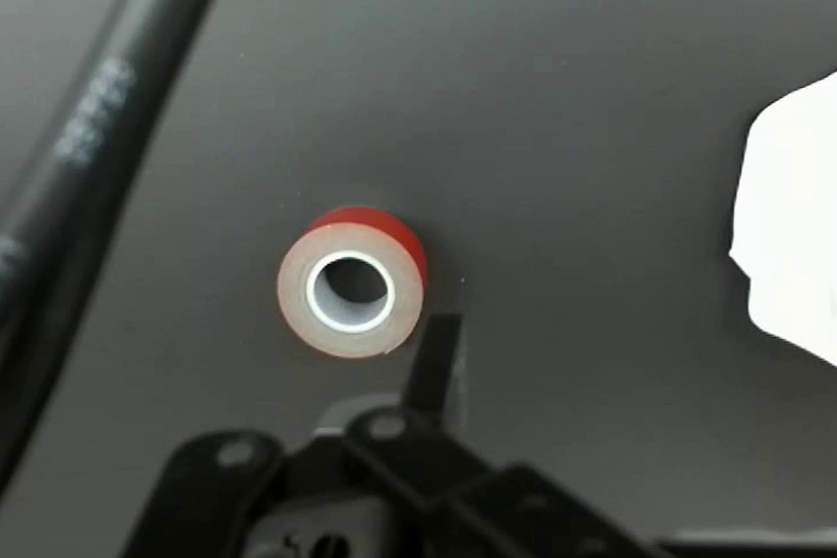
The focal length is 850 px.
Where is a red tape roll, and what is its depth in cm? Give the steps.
Pixel: (351, 330)
Opposite edges: (351, 207), (351, 358)
Apparent size = 358 − 207 = 151 px
Actual size ≈ 5.6 cm
Distance from the camera = focal length × actual size ÷ apparent size = 850 × 5.6 ÷ 151 = 31.5 cm
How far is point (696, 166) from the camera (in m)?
0.33
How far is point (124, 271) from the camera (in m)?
0.33
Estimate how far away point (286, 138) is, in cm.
31.4
